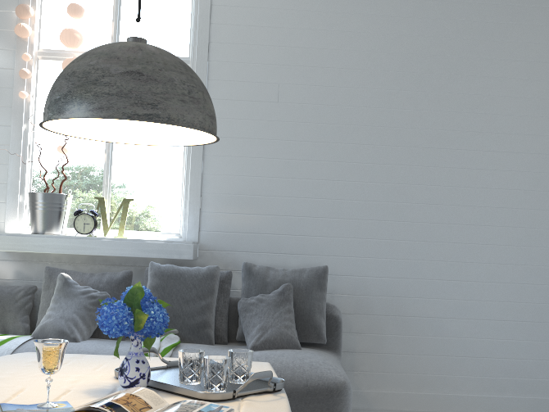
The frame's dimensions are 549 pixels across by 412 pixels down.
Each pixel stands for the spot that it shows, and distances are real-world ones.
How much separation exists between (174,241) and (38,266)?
1.13 m

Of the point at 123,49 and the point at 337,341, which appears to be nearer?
the point at 123,49

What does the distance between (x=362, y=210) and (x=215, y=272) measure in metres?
1.31

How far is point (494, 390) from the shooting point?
18.3 feet

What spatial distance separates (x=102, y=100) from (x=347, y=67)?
147 inches

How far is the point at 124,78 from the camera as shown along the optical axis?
228cm

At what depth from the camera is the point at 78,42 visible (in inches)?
221

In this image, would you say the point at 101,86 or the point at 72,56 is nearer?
the point at 101,86

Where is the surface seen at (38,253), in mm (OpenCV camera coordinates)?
(-1815, 368, 5683)

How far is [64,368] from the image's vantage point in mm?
2841

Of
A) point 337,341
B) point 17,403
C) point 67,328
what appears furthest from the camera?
point 337,341

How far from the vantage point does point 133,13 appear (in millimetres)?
5850

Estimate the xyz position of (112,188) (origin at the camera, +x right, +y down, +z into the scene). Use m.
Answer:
(-1.27, -0.13, 5.78)

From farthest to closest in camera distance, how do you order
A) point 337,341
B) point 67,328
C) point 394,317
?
point 394,317
point 337,341
point 67,328

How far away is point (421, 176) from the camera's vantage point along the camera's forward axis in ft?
18.7

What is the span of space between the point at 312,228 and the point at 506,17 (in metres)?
2.29

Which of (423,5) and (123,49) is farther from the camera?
(423,5)

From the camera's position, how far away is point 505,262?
5646mm

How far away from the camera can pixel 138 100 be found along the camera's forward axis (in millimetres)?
2266

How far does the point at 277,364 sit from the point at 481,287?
205 cm

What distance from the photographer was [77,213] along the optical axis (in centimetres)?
551

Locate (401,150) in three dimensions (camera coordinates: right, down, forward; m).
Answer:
(1.00, -0.44, 5.70)

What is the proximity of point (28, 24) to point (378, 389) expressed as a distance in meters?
3.93
